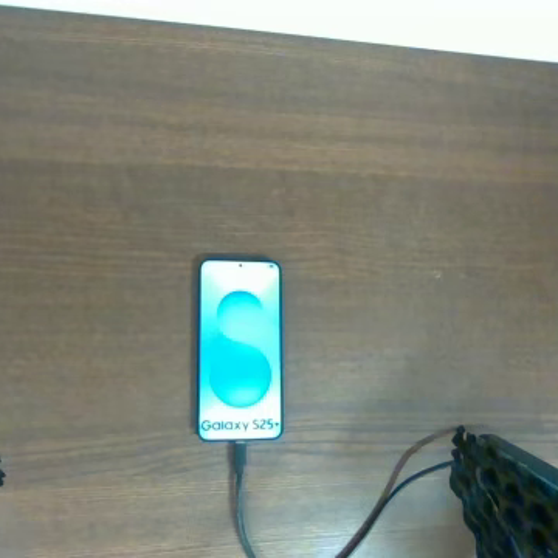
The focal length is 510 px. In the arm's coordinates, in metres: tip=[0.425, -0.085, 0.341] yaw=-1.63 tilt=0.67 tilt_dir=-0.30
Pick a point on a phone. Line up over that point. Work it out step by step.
Phone: pixel (241, 304)
Spot straight below the gripper: (156, 394)
Error right in the picture ≈ 0.071 m
Error up in the picture ≈ 0.080 m
Picture right, in the arm's axes = (cos(yaw), sin(yaw)) = (cos(-1.63), sin(-1.63)) = (-0.059, -0.998)
Picture up, in the arm's axes = (-sin(yaw), cos(yaw)) = (0.998, -0.059)
Move = error right × picture right + error up × picture up = 0.071 × (-0.059, -0.998) + 0.080 × (0.998, -0.059) = (0.076, -0.076) m
New position = tip + move = (0.425, -0.085) + (0.076, -0.076) = (0.501, -0.161) m
Length of the move = √(0.076² + (-0.076)²) = 0.107 m
Lined up to begin with (within 0.02 m)? 0.107 ≥ 0.02, so no
